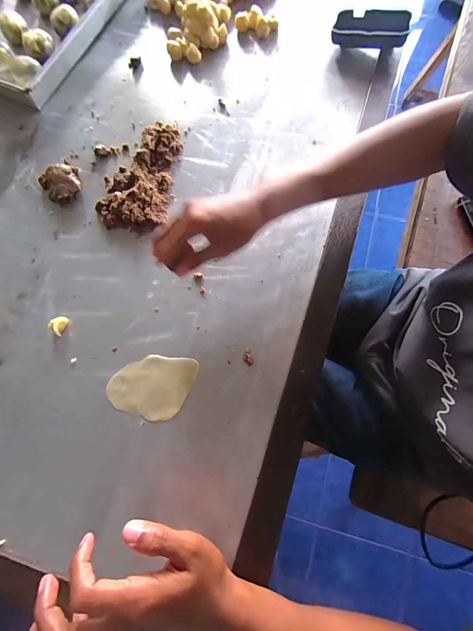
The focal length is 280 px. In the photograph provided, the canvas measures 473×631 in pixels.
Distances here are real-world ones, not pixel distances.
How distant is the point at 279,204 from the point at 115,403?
0.290 meters

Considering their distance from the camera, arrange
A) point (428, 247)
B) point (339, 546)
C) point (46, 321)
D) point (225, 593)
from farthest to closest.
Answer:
point (339, 546)
point (428, 247)
point (46, 321)
point (225, 593)

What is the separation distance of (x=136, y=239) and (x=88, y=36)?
0.358 m

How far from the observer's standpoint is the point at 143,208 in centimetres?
37.9

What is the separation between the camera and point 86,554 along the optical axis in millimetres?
206

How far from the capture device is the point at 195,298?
35.5 centimetres

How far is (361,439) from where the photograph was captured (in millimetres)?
369

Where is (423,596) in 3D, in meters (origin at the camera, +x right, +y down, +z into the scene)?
(0.624, 0.936, 0.849)

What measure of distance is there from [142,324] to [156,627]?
0.904ft

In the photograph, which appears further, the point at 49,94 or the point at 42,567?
the point at 49,94

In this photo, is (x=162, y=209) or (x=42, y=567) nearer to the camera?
(x=42, y=567)

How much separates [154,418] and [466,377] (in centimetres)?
32.8

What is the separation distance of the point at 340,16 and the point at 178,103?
0.946ft

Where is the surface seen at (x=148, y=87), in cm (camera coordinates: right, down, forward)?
(-13.4, -35.1, 44.9)

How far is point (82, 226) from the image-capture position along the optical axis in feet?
1.286

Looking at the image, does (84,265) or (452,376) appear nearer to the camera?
(452,376)

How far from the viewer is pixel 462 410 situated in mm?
252

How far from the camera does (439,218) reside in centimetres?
62.7

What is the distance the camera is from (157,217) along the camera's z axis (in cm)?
38.4

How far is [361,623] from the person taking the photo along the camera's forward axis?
251mm

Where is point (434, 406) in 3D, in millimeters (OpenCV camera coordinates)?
(214, 99, 285)

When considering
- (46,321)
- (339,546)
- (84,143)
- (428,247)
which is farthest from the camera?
(339,546)

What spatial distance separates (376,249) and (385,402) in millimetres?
940
